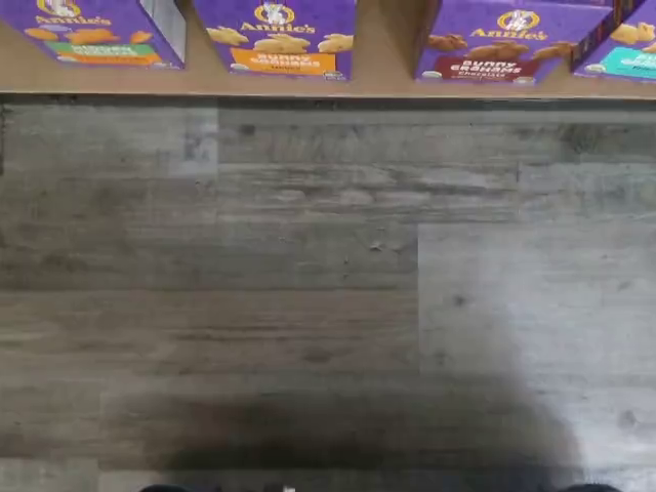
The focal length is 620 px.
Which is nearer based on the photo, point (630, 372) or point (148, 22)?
point (148, 22)

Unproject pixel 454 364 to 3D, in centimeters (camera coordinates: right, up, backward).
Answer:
(14.4, -13.1, -75.5)

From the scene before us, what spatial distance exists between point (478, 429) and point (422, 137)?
1.192 ft

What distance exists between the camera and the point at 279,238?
0.760 meters

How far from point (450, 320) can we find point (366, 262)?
4.91 inches

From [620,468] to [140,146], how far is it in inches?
27.69

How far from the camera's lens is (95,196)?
76.0 cm

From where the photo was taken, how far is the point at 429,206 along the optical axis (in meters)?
0.763

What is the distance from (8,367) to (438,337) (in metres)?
0.521

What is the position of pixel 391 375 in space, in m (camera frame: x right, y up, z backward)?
(0.066, -0.144, -0.754)

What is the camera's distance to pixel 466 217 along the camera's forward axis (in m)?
0.763

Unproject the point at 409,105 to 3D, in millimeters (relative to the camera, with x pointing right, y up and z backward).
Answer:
(90, 189, -769)

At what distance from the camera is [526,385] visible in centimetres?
75.5

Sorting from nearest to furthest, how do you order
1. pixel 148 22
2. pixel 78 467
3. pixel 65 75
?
pixel 148 22, pixel 65 75, pixel 78 467

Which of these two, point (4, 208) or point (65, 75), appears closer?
point (65, 75)

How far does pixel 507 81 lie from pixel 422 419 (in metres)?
0.404

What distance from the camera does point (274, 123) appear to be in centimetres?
76.6

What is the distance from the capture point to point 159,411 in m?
0.750

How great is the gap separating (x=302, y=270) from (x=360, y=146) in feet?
0.556

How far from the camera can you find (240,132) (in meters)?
0.765

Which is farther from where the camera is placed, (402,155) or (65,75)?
(402,155)

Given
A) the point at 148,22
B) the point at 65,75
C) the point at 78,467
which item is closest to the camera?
the point at 148,22

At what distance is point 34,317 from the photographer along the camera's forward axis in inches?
29.67
